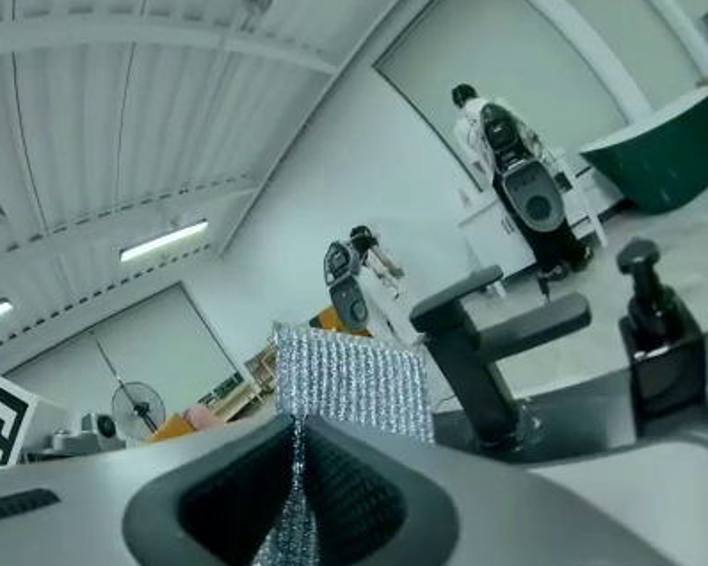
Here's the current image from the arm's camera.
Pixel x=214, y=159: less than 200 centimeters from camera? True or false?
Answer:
false
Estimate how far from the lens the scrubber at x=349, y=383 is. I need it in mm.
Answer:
That's 128 millimeters.
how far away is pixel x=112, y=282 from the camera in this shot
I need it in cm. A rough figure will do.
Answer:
The depth is 292 centimeters.
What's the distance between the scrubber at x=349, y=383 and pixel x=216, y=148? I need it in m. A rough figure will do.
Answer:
Around 3.06 meters, point to point.
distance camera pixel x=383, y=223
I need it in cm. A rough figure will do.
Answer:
Maybe 299 centimeters.
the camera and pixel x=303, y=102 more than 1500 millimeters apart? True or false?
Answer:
true
